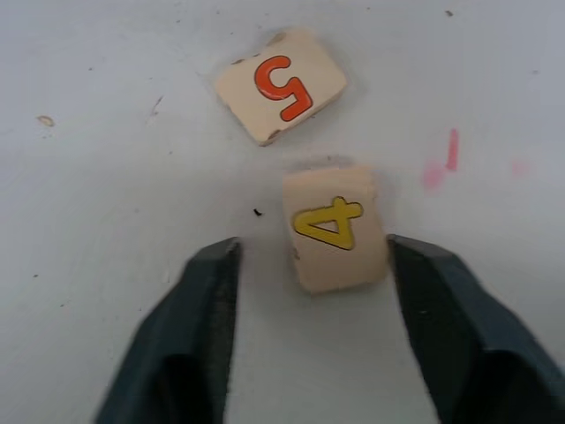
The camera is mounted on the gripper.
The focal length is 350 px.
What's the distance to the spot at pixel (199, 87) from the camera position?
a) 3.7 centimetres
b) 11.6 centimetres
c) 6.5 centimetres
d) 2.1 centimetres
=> b
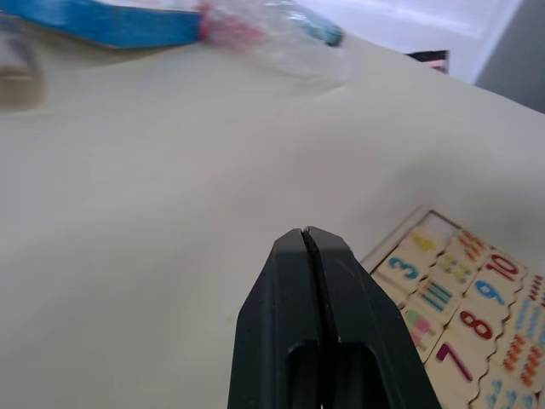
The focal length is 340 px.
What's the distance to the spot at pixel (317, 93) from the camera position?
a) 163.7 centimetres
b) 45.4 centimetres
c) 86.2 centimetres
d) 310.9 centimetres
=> b
